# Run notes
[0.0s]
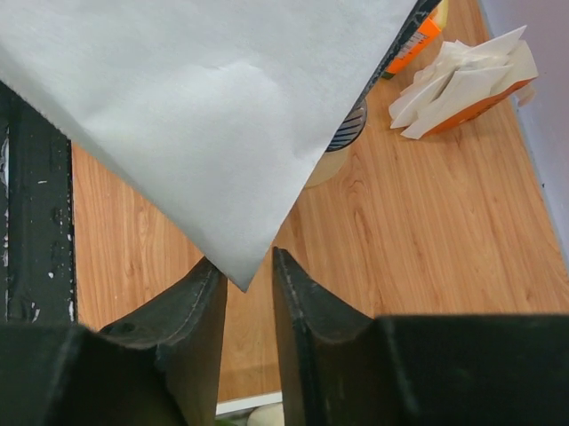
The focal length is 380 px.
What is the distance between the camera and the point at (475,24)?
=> 72.2 centimeters
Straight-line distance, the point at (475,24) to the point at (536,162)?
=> 27.5 centimeters
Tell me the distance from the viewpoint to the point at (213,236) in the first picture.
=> 10.9 centimeters
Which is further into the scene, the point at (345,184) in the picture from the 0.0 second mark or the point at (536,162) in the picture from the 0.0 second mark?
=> the point at (536,162) in the picture from the 0.0 second mark
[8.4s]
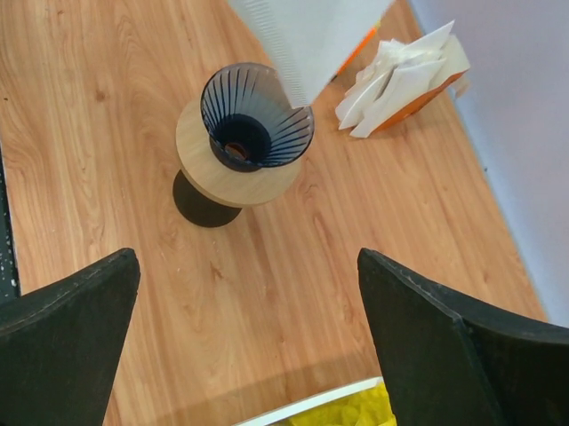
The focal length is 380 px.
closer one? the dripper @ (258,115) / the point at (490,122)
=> the dripper @ (258,115)
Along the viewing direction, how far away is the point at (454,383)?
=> 8.2 centimeters
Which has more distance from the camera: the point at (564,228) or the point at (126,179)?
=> the point at (564,228)
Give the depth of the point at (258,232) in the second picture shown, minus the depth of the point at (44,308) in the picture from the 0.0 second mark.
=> 11.0 centimeters
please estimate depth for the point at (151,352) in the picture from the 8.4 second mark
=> 39.7 centimeters
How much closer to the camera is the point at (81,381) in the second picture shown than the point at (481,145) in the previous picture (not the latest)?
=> 55.3 centimeters
